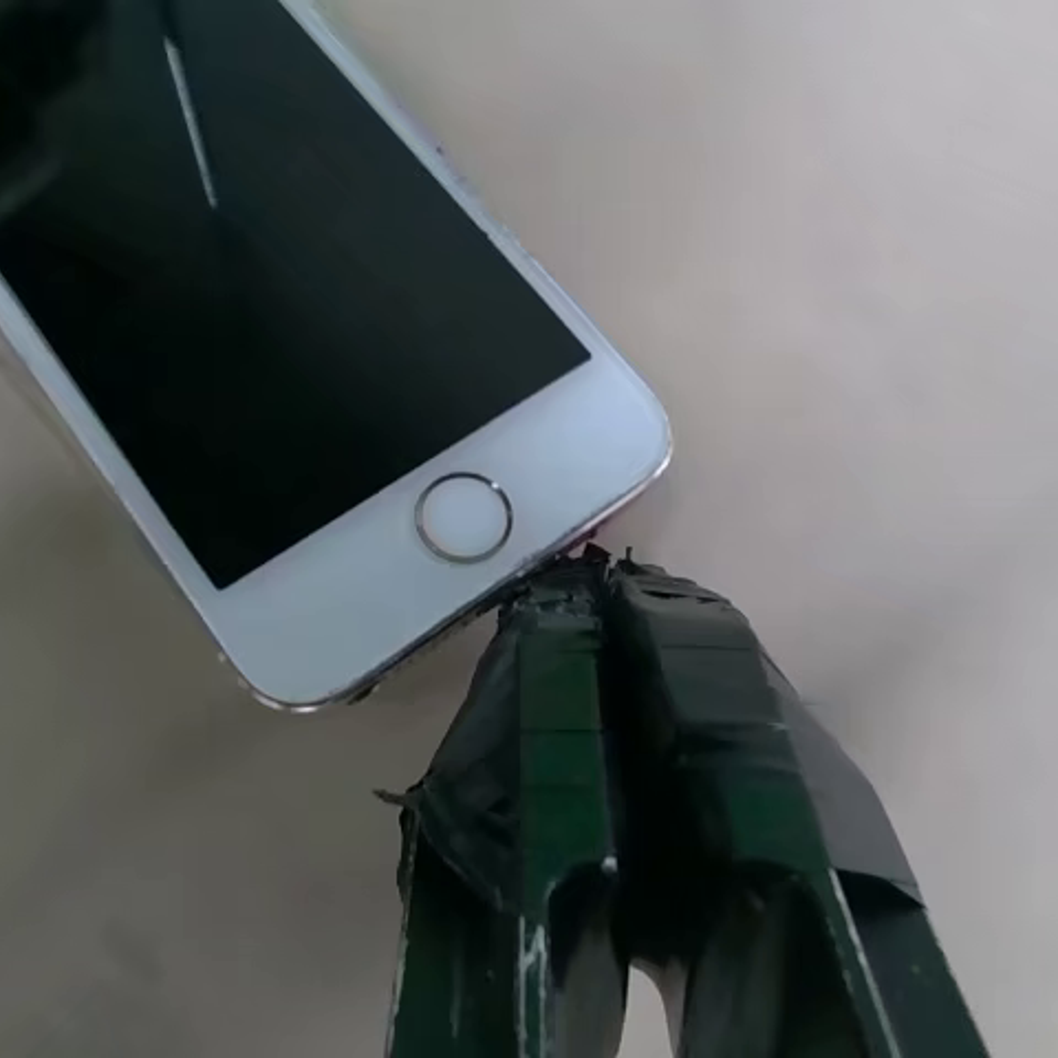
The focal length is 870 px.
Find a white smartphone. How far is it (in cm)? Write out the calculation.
Location: (479, 441)
Edges: (42, 389), (416, 124)
Apparent size = sqrt((416 - 42)**2 + (389 - 124)**2) = 458 px
Real size ~ 5.7 cm
Distance = focal length * real size / apparent size = 870 * 5.7 / 458 = 10.8 cm
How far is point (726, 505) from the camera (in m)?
0.113
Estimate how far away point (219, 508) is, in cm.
9.4
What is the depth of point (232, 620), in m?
0.091
